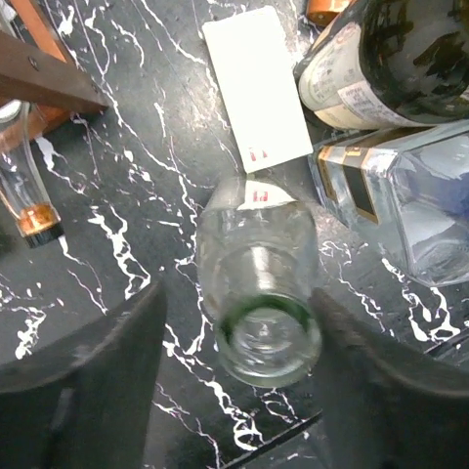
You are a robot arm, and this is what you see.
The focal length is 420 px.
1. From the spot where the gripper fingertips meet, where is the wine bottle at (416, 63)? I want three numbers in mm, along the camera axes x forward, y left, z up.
(9, -69, 84)
